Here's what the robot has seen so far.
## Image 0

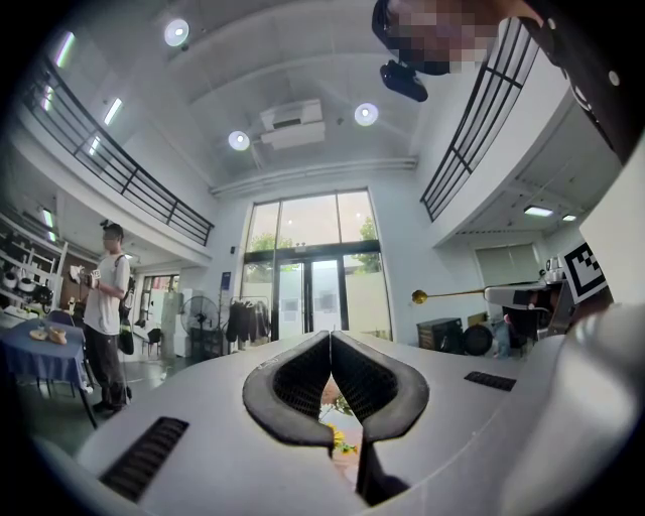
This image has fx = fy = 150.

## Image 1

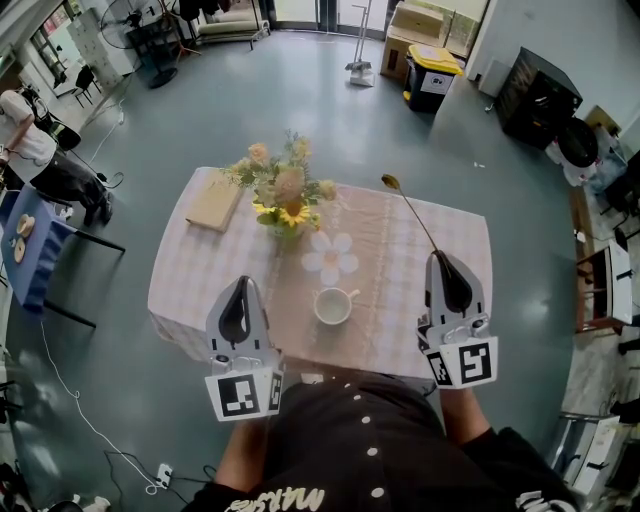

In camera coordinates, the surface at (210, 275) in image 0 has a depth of 3.32 metres.
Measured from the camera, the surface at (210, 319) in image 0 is 2.75 metres away.
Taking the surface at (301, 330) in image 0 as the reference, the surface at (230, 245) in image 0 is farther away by 0.56 metres.
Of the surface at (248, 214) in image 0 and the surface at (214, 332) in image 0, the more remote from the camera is the surface at (248, 214) in image 0.
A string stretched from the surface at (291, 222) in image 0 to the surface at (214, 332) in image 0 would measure 3.20 metres.
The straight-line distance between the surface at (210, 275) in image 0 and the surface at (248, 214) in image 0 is 1.92 metres.
